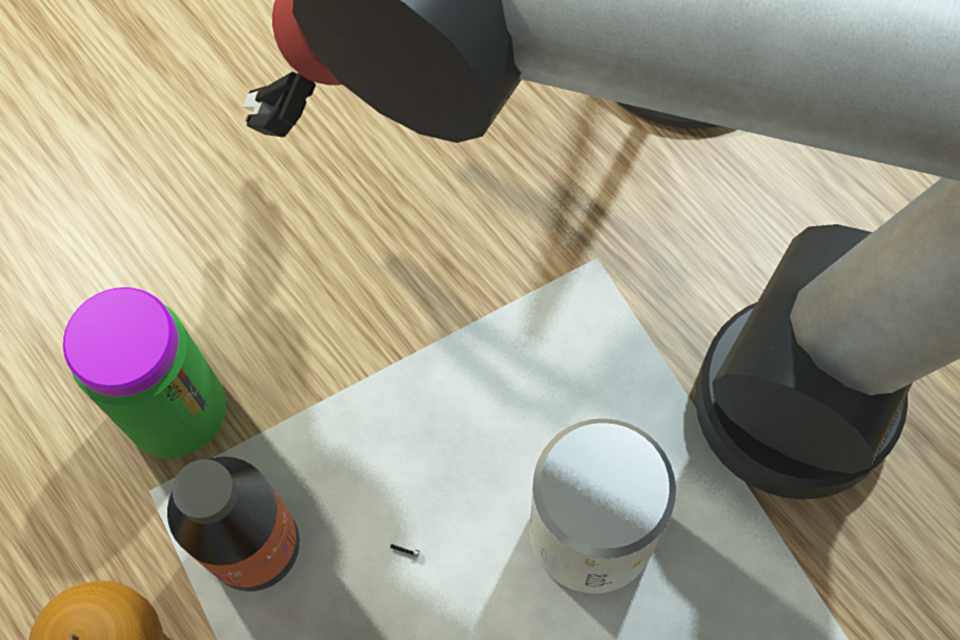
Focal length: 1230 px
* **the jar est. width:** 6.2 cm
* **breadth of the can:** 7.1 cm
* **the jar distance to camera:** 64.4 cm
